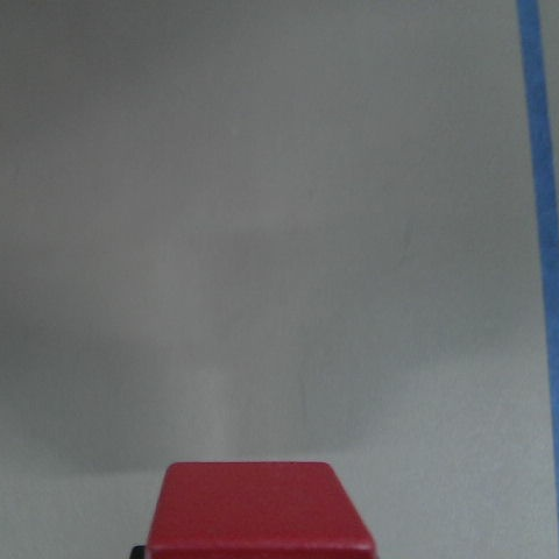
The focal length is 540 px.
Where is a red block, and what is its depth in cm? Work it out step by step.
Position in the image: (220, 509)
Edges: (156, 510), (355, 510)
Span in the image = 355 - 156 = 199 px
Real span: about 4.7 cm
Depth = focal length * real span / span in the image = 540 * 4.7 / 199 = 12.8 cm
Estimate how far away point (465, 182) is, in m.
0.240
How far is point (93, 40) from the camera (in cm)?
23.3
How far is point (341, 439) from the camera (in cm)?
23.4
